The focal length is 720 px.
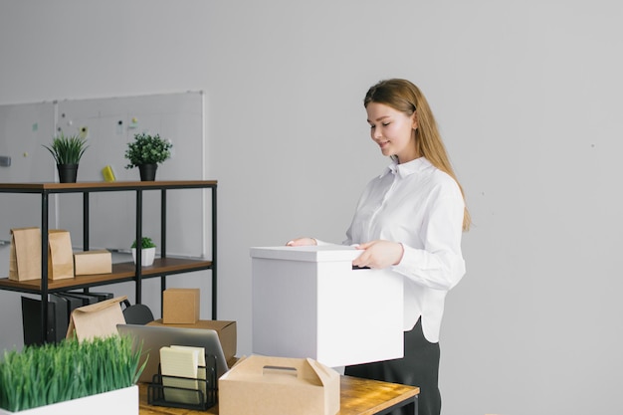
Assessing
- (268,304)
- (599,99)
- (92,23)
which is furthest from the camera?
(92,23)

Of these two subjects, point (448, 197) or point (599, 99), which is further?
point (599, 99)

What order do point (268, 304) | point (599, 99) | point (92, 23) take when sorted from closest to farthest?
point (268, 304) < point (599, 99) < point (92, 23)

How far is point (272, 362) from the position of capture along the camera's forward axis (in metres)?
1.63

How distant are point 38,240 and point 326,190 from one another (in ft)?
4.60

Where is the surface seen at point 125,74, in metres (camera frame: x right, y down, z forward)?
(-1.14, -0.82, 4.42)

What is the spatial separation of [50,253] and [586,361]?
2405 mm

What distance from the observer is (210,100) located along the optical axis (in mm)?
4082

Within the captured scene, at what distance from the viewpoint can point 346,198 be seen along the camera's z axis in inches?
141

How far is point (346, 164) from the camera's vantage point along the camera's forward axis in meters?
3.59

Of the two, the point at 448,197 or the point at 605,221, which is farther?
the point at 605,221

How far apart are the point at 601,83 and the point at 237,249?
207cm

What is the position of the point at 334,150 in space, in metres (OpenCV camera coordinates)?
(0.12, -0.29, 3.62)

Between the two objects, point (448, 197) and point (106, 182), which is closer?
point (448, 197)

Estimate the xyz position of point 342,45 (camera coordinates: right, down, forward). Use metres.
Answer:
(0.16, -0.81, 3.59)

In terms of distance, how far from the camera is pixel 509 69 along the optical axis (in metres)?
3.15

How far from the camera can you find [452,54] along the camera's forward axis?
10.7 feet

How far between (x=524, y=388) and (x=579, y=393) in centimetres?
23

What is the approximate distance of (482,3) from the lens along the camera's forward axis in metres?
3.20

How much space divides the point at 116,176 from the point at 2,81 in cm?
132

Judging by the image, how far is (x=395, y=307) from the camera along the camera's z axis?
5.93 ft

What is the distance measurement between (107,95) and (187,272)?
133 cm

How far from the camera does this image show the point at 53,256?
3.28 meters
